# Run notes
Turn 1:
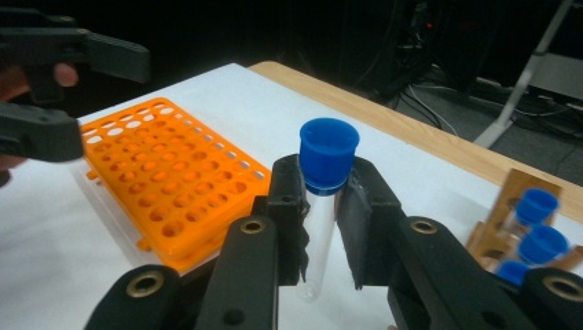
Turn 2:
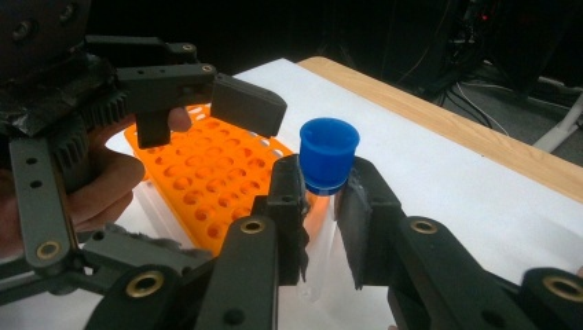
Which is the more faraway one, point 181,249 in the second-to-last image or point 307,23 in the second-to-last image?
Of point 181,249 in the second-to-last image and point 307,23 in the second-to-last image, the more remote from the camera is point 307,23 in the second-to-last image.
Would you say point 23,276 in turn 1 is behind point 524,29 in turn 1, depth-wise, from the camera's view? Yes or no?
no
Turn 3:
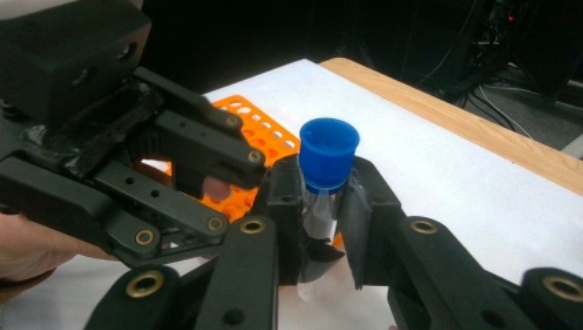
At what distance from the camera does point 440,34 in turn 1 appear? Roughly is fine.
Looking through the camera, point 440,34 in turn 1 is about 1.8 metres away.
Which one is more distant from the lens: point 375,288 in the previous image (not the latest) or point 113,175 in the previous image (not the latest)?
Ranking point 375,288 in the previous image (not the latest) and point 113,175 in the previous image (not the latest) by depth, the farther comes out as point 375,288 in the previous image (not the latest).
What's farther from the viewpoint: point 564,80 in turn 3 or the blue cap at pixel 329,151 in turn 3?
Comparing point 564,80 in turn 3 with the blue cap at pixel 329,151 in turn 3, the object at greater depth is point 564,80 in turn 3.
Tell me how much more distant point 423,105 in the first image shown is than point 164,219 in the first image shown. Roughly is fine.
The difference in camera distance, point 423,105 in the first image shown minus point 164,219 in the first image shown, is 1.5 metres.
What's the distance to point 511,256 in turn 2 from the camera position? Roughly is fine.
Along the camera's viewing axis, point 511,256 in turn 2 is 0.3 metres out.
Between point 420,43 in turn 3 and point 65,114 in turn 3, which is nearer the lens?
Looking at point 65,114 in turn 3 and point 420,43 in turn 3, what sits nearer the lens is point 65,114 in turn 3.
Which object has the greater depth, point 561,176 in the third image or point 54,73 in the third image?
Depth comparison of point 561,176 in the third image and point 54,73 in the third image: the farther is point 561,176 in the third image.
